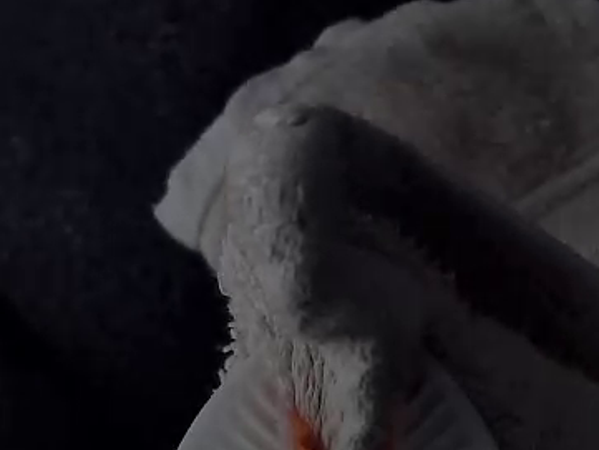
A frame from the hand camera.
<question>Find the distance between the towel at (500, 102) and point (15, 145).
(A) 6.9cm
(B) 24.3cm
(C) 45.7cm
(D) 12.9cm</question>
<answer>(B) 24.3cm</answer>
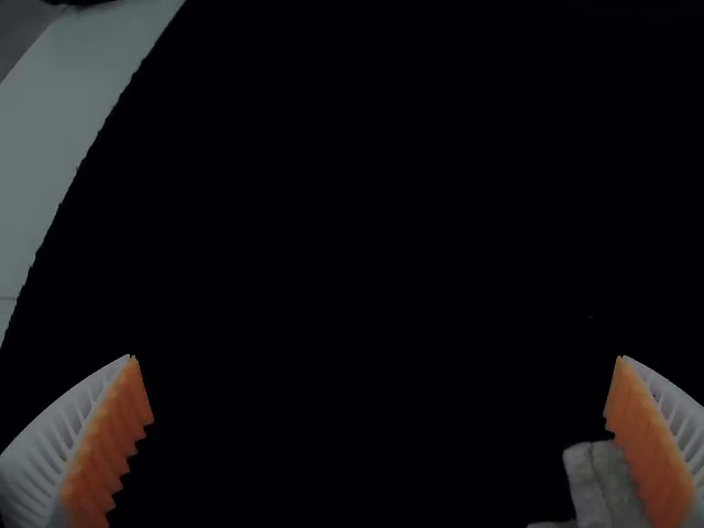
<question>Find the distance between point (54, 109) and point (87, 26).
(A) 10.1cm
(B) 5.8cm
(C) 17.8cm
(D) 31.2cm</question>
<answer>(C) 17.8cm</answer>
